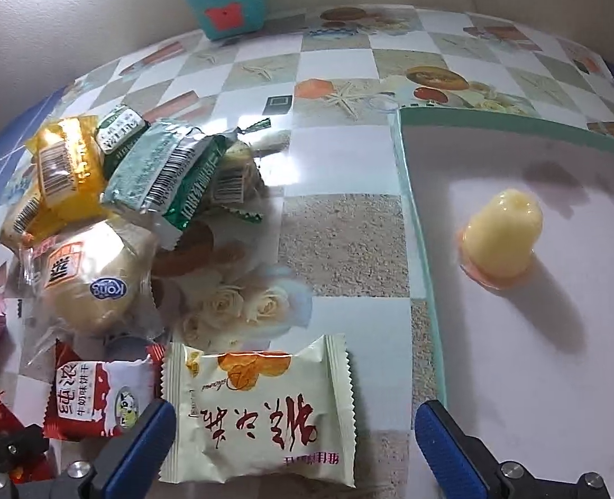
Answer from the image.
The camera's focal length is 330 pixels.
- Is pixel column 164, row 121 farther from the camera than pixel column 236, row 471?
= yes
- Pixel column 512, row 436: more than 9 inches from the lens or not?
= no
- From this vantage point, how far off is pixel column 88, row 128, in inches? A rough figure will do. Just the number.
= 8
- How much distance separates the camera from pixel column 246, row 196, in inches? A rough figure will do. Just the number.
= 7
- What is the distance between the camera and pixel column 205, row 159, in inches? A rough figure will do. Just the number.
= 6
